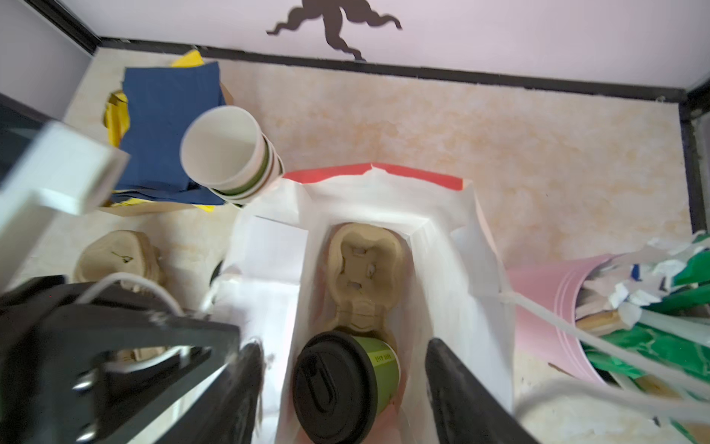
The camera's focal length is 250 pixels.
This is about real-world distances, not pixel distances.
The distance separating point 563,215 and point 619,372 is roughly 25.8 cm.
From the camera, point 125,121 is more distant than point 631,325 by 26.9 cm.
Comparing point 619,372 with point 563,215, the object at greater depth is point 563,215.
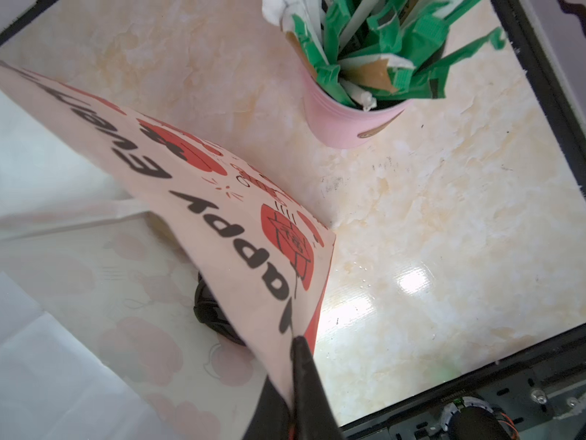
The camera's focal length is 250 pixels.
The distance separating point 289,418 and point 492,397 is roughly 40.4 cm.
